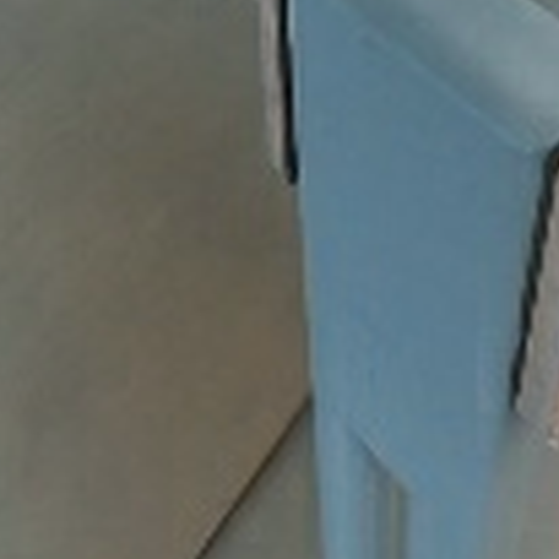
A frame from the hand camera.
The camera's distance to the spot at 344,230 is greater than its distance to the spot at 415,13 by 1.0 in.
Of the spot at 198,436 and the spot at 431,355, the more remote from the camera is the spot at 198,436.
In the real scene, the spot at 344,230 and the spot at 198,436 are separated by 9.3 in, point to point.
The camera is separated from the spot at 94,274 by 14.0 in.
The distance between the camera and the spot at 203,350 comes out to 15.0 in.
The z-distance from the camera to the spot at 198,219 is 15.2 in.
